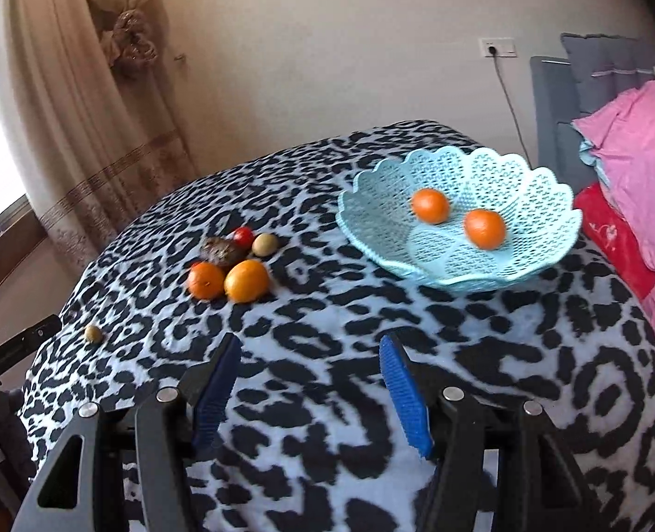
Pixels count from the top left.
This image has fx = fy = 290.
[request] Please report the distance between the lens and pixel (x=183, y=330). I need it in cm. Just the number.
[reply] 25.7
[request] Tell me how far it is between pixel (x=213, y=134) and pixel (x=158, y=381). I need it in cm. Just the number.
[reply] 131.1
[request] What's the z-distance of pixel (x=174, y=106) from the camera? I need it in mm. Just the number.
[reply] 1099
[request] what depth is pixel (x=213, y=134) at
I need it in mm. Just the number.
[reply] 1210
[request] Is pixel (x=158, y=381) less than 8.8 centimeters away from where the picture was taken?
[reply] no
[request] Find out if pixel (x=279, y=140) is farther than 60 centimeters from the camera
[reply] yes
